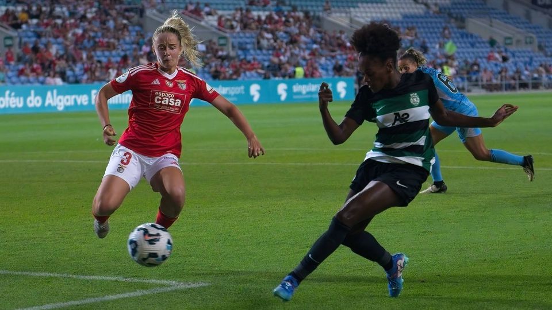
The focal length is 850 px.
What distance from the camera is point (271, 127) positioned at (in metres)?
24.7

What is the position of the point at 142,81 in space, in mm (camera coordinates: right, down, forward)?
(-1123, -619, 7199)

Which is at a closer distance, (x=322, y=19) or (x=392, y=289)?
(x=392, y=289)

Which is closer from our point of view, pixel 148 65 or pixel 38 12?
pixel 148 65

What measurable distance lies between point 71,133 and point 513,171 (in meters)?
13.5

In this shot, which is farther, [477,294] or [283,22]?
[283,22]

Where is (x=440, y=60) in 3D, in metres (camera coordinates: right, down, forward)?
(9.93, -5.70, 51.44)

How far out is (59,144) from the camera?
20.2 m

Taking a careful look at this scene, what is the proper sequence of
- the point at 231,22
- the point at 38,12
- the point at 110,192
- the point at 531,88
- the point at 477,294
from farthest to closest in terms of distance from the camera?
1. the point at 531,88
2. the point at 231,22
3. the point at 38,12
4. the point at 110,192
5. the point at 477,294

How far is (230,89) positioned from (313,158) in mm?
22064

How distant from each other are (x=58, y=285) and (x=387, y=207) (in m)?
2.47

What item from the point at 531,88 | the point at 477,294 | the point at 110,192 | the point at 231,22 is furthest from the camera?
the point at 531,88

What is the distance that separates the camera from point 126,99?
35.1m

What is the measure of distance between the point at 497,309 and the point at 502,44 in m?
55.8

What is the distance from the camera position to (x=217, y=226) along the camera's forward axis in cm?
895

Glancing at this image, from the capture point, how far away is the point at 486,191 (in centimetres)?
1145

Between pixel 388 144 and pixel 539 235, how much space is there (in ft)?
9.49

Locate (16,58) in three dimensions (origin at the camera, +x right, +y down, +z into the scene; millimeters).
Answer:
(-10899, -4068, 35812)

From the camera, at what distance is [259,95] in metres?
39.7

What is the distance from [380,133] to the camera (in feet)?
19.8

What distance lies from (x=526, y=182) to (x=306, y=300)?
24.2ft

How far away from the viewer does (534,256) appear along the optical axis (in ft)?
23.5

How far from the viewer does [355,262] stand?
23.2ft
